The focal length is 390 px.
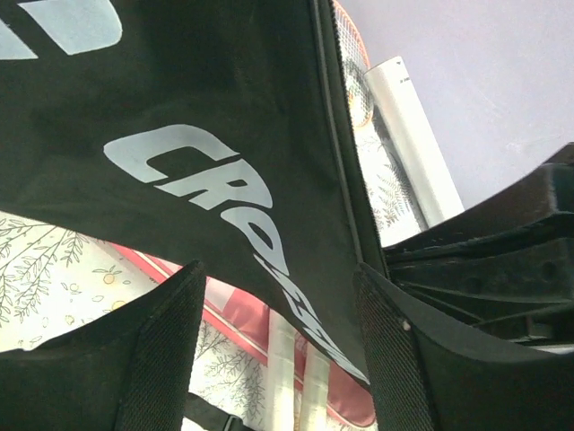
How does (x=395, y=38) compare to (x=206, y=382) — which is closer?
(x=206, y=382)

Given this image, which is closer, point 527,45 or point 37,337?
point 37,337

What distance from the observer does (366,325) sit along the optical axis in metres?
0.13

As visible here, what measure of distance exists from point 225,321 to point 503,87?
0.59m

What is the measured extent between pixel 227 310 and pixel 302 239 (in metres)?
0.20

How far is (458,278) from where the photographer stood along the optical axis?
171mm

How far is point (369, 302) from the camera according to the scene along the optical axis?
0.12m

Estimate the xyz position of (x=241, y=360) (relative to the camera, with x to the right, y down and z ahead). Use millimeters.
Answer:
(-44, 140, 370)

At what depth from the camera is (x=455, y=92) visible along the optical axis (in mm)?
675

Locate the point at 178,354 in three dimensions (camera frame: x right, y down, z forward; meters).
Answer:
(-0.032, 0.040, 0.111)

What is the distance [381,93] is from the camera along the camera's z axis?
2.073 ft

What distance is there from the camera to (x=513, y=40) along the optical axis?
59.6cm

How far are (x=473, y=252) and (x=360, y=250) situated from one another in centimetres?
5.4

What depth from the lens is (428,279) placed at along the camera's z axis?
181 mm

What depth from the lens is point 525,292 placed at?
0.474 feet

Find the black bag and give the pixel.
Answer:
(201, 171)

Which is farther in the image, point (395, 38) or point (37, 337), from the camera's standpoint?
point (395, 38)

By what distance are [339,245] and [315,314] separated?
9.0 cm
